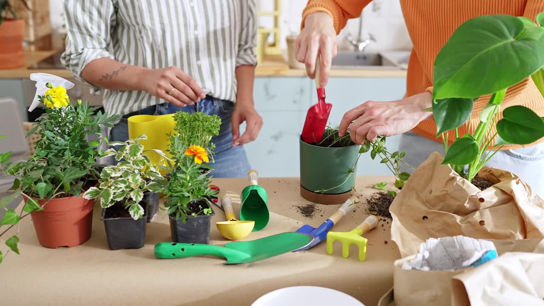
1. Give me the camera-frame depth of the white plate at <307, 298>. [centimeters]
approx. 114.9 cm
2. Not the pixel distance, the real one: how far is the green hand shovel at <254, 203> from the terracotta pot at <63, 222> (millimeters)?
approx. 390 mm
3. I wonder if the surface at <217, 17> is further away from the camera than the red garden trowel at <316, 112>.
yes
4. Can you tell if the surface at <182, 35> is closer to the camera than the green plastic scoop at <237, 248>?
no
